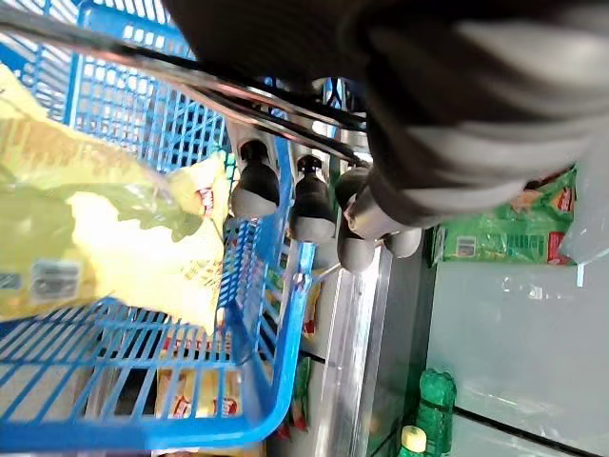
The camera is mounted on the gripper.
Q: What's the camera's distance to point (523, 175)? Roughly is fine. Reply in plain English.
A: Close to 61 millimeters.
Q: Point (331, 66) vs point (490, 272): is the first one farther from the camera?
A: Nope
Q: Which is farther out, point (322, 99) or point (333, 38)? Reply in plain English.
A: That would be point (322, 99).
Q: For this image, determine the depth of point (315, 113). Roughly is fine. Reply in plain English.
A: Somewhere near 96 millimeters.
Q: How far apart are point (331, 66) and point (333, 38) in real space, point to point? Roughly is fine. Reply in plain English.
A: ~8 millimeters
Q: Estimate the camera's range to point (470, 193). Roughly is fine. Reply in plain English.
A: Close to 67 millimeters.
Q: Please compute the straight-line distance between point (470, 193) and point (523, 175). Roughly is fine. Reply in plain English.
A: I'd say 10 millimeters.
